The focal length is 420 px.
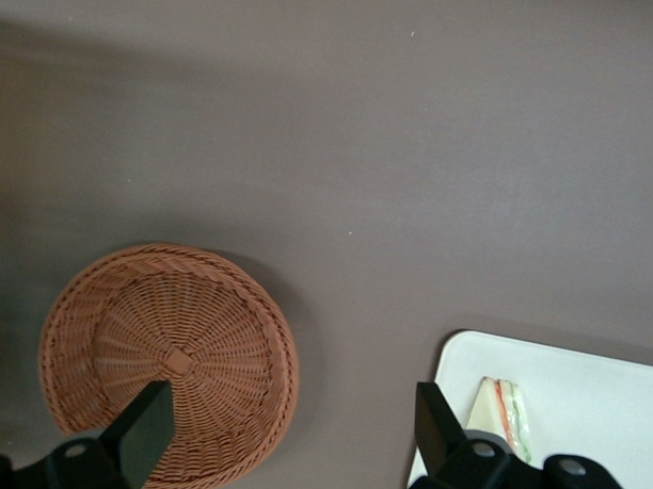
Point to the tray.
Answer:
[591, 397]

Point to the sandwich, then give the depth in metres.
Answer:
(502,420), 0.506 metres

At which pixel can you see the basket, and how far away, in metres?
(171, 359), 0.496 metres

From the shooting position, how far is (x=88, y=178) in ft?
1.606

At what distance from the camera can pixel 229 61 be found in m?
0.473

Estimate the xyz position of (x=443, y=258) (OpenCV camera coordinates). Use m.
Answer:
(0.140, 0.017, 0.493)

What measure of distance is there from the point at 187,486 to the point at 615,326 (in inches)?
21.45

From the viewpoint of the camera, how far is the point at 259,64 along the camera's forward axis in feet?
1.552

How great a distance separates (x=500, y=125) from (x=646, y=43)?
0.589 feet

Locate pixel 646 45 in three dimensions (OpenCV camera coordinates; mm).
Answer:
(357, -223, 465)

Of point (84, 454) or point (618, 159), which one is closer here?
point (84, 454)

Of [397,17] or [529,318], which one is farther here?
[529,318]

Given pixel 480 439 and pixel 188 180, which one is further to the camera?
pixel 188 180

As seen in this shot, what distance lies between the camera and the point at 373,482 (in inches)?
20.72

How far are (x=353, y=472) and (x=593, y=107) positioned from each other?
530 mm

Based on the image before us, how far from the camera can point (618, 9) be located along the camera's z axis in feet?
1.516

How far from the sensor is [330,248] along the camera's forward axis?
494 millimetres

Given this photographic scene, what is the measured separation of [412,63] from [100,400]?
1.791 ft

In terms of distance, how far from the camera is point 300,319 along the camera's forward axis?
19.81 inches

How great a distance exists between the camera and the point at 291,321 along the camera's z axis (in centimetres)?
50.4
